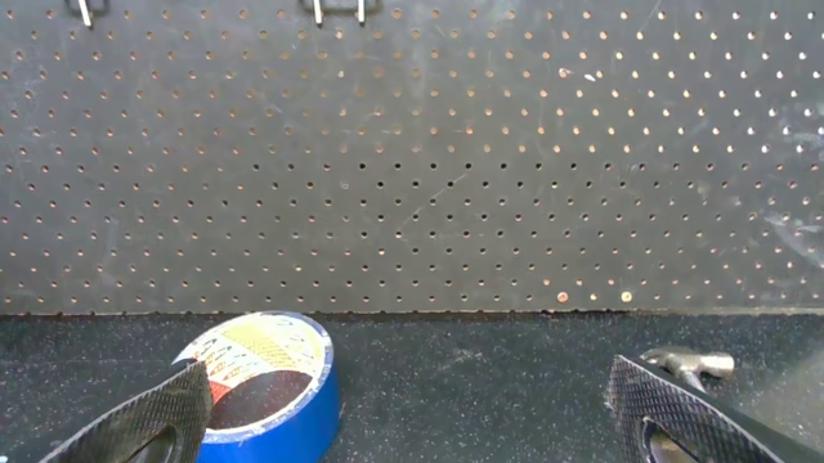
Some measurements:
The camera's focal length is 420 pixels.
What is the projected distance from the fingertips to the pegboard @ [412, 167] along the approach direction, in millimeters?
218 millimeters
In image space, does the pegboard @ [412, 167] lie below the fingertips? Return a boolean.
False
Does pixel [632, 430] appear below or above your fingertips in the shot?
Below
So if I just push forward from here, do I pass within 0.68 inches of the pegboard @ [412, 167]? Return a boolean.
False
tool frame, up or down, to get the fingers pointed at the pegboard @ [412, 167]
Down
